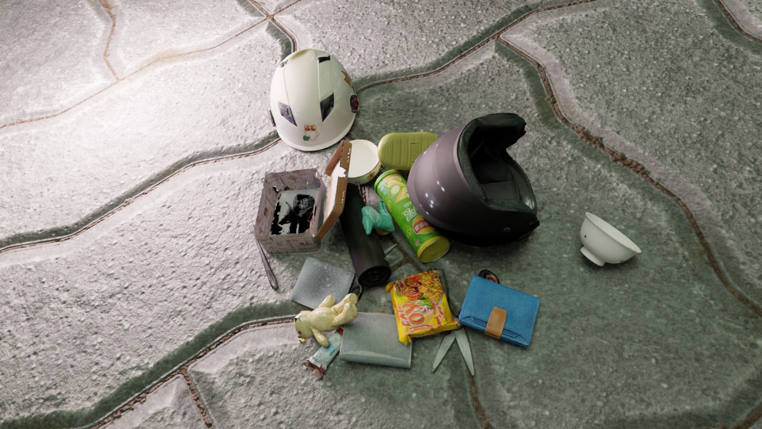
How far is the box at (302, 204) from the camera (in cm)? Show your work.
Edge pixels: (349, 142), (264, 249)
Actual size across the view: about 29.2 cm
Apparent size = sqrt((349 - 264)^2 + (249 - 142)^2) = 137 px
Focal length: about 550 px
Depth = focal length * actual size / apparent size = 550 * 29.2 / 137 = 117.2 cm
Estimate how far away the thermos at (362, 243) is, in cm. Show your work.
Edge pixels: (348, 184), (381, 286)
Actual size across the view: about 22.2 cm
Apparent size = sqrt((381 - 348)^2 + (286 - 184)^2) = 107 px
Depth = focal length * actual size / apparent size = 550 * 22.2 / 107 = 114.1 cm
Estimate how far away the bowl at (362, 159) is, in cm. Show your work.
Edge pixels: (363, 139), (363, 184)
Actual size across the view: about 10.2 cm
Apparent size = 184 - 139 = 45 px
Depth = focal length * actual size / apparent size = 550 * 10.2 / 45 = 124.7 cm
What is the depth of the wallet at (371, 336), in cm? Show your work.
Edge pixels: (341, 344), (412, 345)
Actual size across the view: about 13.2 cm
Apparent size = sqrt((412 - 341)^2 + (345 - 344)^2) = 71 px
Depth = focal length * actual size / apparent size = 550 * 13.2 / 71 = 102.3 cm
